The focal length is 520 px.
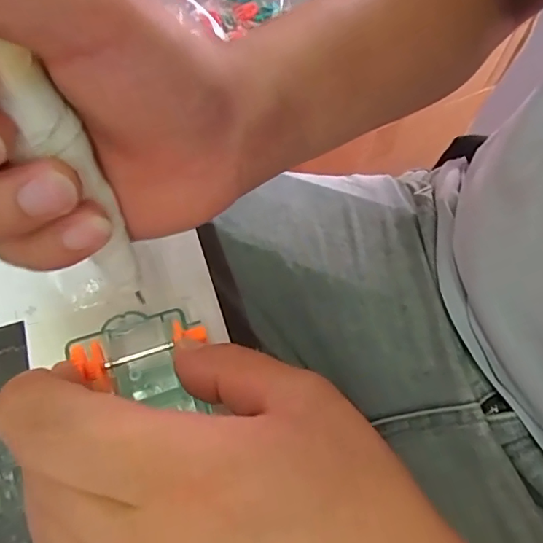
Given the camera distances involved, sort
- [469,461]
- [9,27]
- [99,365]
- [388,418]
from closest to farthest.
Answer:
[9,27] → [99,365] → [469,461] → [388,418]

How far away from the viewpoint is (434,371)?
0.338 meters

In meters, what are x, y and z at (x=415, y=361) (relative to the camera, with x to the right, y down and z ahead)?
(0.096, 0.058, 0.349)

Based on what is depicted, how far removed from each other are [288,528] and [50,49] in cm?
14.0

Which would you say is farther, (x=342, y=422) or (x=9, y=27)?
(x=342, y=422)

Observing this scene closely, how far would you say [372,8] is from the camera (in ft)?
0.769

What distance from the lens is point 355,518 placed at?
14.7 cm

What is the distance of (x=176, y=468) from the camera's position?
14.3 centimetres

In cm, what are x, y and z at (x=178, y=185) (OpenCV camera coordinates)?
(-3.2, -3.0, 17.8)

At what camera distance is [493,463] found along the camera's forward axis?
30.7 cm

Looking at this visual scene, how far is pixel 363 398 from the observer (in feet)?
1.193

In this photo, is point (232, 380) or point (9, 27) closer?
point (9, 27)

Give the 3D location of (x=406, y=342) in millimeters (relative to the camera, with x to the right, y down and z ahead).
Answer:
(92, 47, 355)

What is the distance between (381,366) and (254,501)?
23.5cm

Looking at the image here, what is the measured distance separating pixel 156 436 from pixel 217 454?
0.017m

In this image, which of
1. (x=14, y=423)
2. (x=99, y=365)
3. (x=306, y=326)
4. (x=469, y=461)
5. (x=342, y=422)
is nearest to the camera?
(x=14, y=423)

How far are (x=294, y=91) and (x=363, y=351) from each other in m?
0.222

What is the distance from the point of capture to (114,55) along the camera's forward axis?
0.135 metres

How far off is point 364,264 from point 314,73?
0.628 feet

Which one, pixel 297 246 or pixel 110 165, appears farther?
pixel 297 246

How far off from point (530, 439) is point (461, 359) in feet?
0.183

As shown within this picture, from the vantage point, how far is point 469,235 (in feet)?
1.012

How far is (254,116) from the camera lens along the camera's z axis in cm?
17.8
